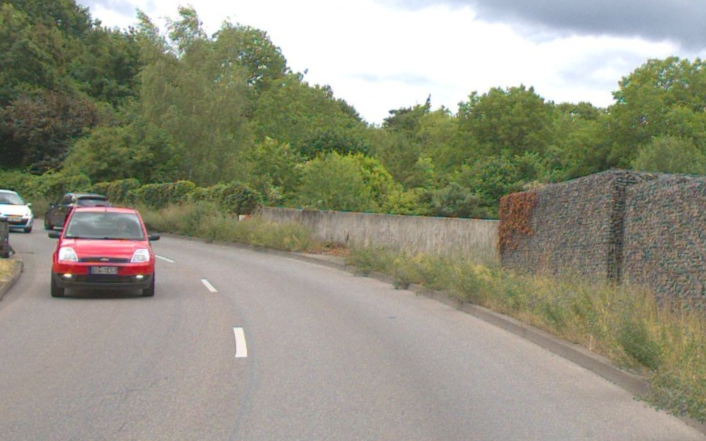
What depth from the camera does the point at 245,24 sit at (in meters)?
62.4

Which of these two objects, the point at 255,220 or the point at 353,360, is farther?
the point at 255,220

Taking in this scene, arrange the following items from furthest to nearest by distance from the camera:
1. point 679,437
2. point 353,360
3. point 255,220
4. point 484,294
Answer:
point 255,220
point 484,294
point 353,360
point 679,437

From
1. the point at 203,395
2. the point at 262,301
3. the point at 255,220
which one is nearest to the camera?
the point at 203,395

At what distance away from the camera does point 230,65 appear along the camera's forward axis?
6216 cm

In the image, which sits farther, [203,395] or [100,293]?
[100,293]

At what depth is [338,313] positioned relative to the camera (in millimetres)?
17537

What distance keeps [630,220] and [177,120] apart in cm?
4633

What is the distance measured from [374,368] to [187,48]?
175ft

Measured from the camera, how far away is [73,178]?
58158mm

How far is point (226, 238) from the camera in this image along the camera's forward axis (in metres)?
40.7

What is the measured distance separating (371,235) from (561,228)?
14086 millimetres

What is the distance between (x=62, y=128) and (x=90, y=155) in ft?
12.5

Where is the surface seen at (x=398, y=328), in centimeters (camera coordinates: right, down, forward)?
(61, 139, 1530)

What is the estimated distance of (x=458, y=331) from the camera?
14798 millimetres

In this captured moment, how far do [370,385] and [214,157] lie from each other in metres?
51.2

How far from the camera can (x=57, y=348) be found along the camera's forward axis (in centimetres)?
1333

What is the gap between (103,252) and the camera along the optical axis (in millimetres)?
20276

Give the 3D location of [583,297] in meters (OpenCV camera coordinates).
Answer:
(2.84, 0.91, 13.77)

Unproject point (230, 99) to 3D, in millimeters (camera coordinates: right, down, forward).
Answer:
(-6396, -6059, 60836)

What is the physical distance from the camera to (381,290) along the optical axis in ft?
72.2

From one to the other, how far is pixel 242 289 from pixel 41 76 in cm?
6155
